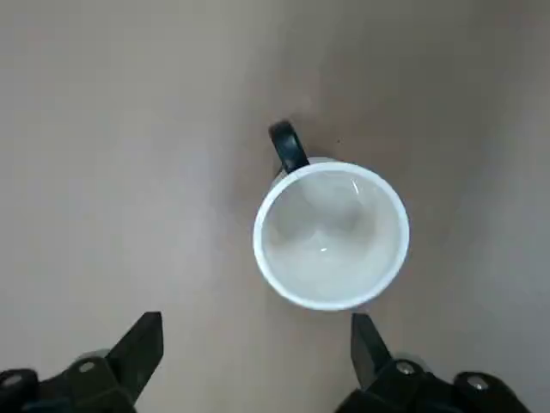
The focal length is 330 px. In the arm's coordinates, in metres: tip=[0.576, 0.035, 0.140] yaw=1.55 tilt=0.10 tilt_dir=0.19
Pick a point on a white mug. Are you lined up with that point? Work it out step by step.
White mug: pixel (331, 241)
Where the gripper would land: (263, 270)
Gap right in the image ≈ 0.056 m
Gap up in the image ≈ -0.007 m, ignoring height (the point only appears above the landing spot because of the viewpoint)
Image right, in the arm's axes = (cos(yaw), sin(yaw)) = (cos(1.55), sin(1.55)) = (0.021, 1.000)
Image up, in the arm's axes = (-sin(yaw), cos(yaw)) = (-1.000, 0.021)
Move = gap right × image right + gap up × image up = 0.056 × (0.021, 1.000) + (-0.007) × (-1.000, 0.021) = (0.008, 0.056) m
Target = tip + move = (0.576, 0.035) + (0.008, 0.056) = (0.584, 0.091) m
Distance to move = √(0.008² + 0.056²) = 0.057 m
Lined up (within 0.02 m)? 0.057 ≥ 0.02, so no
